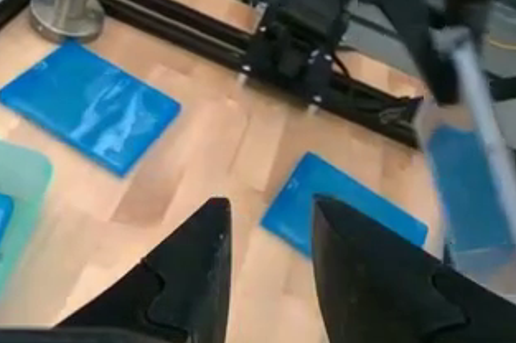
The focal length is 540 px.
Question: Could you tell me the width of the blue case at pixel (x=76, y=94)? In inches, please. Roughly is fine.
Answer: 7in

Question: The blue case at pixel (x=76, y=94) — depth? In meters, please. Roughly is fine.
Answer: 0.65m

